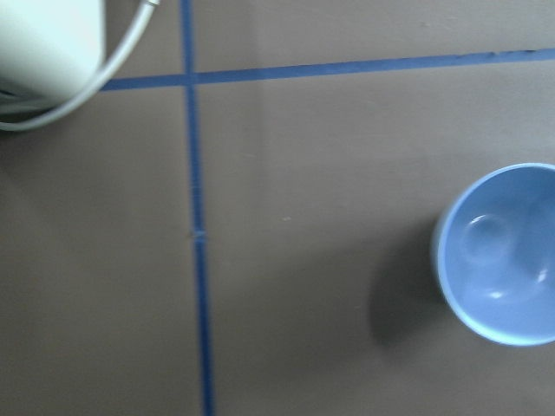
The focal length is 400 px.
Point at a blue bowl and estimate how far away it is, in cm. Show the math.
Pixel: (494, 237)
Edge pixels: (493, 172), (493, 340)
Span in pixels = 340 − 172 = 168 px
Actual span ≈ 11.8 cm
Distance from the camera = focal length × actual span ÷ span in pixels = 400 × 11.8 ÷ 168 = 28.1 cm
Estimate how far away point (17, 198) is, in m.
0.307
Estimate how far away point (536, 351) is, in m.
0.330
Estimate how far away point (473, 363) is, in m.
0.327
